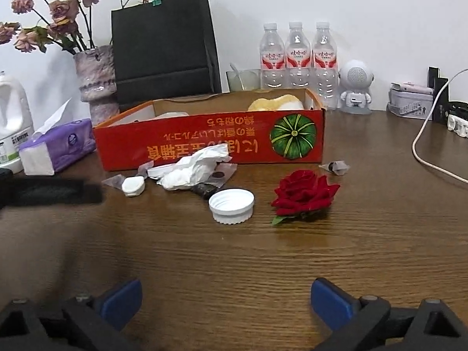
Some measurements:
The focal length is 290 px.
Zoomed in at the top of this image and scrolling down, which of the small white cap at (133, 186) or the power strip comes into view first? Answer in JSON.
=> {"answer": "the power strip"}
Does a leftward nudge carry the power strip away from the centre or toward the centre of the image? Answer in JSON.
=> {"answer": "toward the centre"}
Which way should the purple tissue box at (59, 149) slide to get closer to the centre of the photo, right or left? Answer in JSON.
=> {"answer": "right"}
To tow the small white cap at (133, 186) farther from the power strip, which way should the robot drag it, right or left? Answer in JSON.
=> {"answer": "left"}
